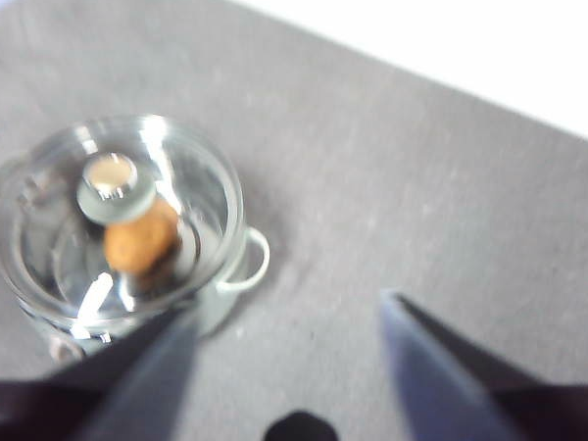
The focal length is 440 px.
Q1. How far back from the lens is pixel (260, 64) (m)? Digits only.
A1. 0.773

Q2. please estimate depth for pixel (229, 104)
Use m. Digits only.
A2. 0.720

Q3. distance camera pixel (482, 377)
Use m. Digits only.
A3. 0.083

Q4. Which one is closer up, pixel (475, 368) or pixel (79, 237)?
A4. pixel (475, 368)

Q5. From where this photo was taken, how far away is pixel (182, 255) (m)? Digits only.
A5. 0.528

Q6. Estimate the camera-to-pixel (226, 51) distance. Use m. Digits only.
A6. 0.783

